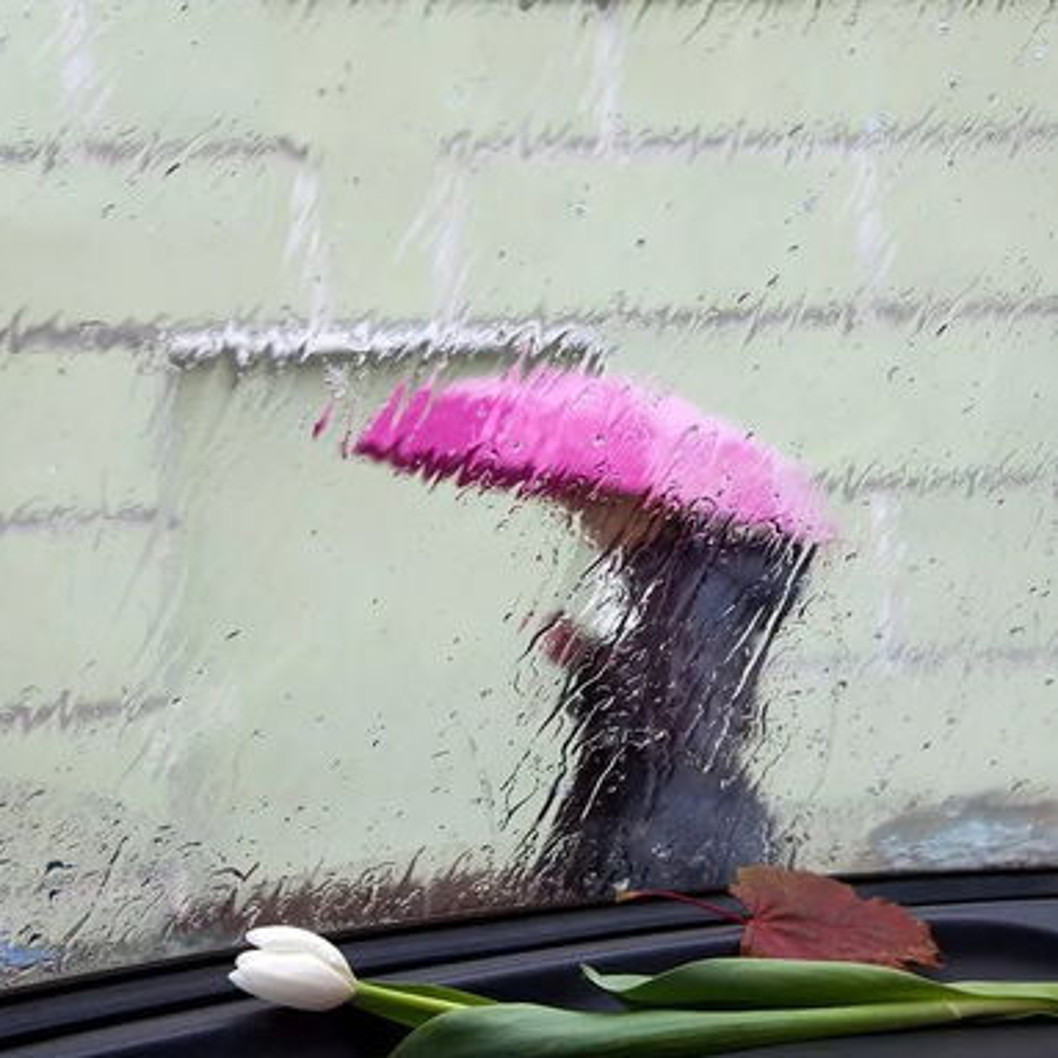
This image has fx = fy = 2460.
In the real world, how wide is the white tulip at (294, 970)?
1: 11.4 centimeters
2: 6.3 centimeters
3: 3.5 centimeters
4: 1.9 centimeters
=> 3
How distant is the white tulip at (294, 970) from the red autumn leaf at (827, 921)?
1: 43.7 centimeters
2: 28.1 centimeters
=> 2
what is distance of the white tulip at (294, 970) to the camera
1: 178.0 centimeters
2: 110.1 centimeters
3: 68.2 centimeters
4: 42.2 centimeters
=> 2
